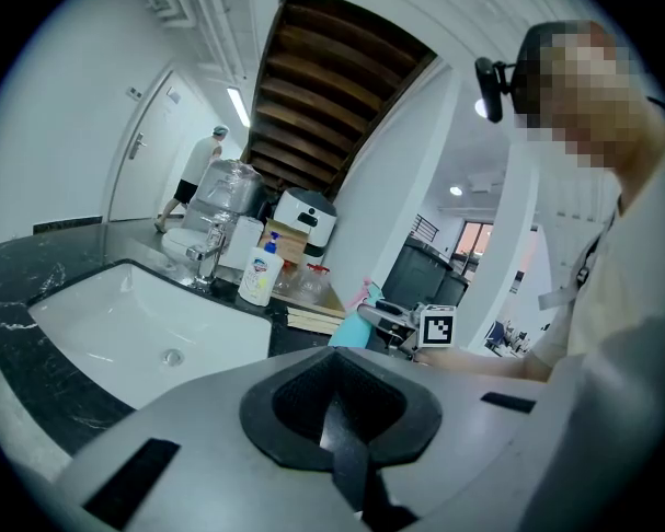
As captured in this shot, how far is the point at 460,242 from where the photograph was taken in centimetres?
669.5

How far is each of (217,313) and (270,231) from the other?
2.726 feet

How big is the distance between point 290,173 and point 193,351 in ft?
8.035

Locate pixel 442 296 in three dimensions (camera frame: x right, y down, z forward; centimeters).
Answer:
(105.4, 28.8, 141.2)

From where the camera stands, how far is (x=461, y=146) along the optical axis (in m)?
3.449

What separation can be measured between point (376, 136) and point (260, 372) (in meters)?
2.398

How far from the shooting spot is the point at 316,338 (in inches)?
15.33

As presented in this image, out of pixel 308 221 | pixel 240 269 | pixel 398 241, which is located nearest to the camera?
pixel 398 241

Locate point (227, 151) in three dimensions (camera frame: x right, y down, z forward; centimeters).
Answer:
(-243.9, -268.2, 301.4)

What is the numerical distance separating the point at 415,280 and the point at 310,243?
0.860 meters

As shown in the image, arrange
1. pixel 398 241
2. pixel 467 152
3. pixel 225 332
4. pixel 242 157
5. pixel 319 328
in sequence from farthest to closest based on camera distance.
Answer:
pixel 467 152, pixel 242 157, pixel 398 241, pixel 319 328, pixel 225 332

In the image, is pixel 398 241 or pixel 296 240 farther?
pixel 296 240

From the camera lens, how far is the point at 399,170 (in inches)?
35.82

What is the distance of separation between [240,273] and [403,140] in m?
1.483

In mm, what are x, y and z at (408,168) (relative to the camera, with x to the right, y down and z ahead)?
(434, -565, 825)

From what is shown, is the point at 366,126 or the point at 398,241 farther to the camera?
the point at 366,126

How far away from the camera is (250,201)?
1321 millimetres

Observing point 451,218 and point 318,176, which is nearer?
point 318,176

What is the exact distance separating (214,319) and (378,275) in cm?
70.7

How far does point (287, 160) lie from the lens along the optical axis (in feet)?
6.283

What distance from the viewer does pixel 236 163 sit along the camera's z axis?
1.137m

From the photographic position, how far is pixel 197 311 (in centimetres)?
29.1

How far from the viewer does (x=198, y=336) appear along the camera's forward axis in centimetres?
23.5
